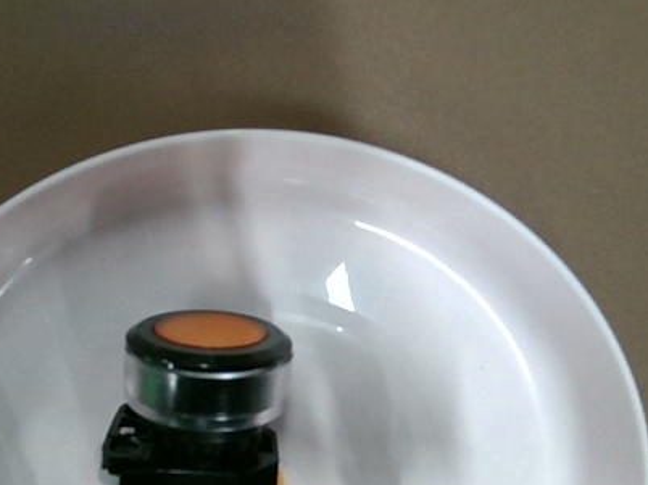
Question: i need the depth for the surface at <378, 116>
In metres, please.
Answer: Around 0.15 metres.

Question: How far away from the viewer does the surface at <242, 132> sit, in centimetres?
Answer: Estimated at 13 centimetres.

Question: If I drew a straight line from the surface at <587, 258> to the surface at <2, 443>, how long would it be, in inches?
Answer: Around 6 inches.

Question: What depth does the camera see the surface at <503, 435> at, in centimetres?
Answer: Maybe 16 centimetres.

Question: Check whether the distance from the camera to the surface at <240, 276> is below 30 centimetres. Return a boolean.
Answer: true

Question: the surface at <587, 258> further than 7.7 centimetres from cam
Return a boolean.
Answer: true

